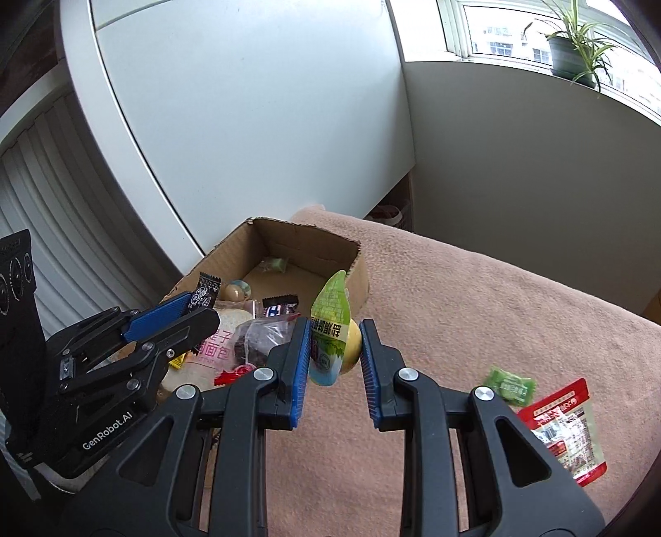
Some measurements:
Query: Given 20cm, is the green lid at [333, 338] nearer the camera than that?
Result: yes
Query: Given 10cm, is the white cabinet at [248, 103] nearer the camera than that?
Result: no
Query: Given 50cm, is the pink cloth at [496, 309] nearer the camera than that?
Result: yes
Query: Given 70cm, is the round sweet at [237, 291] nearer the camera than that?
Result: yes
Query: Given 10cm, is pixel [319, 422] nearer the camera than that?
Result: no
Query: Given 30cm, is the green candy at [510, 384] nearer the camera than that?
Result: yes
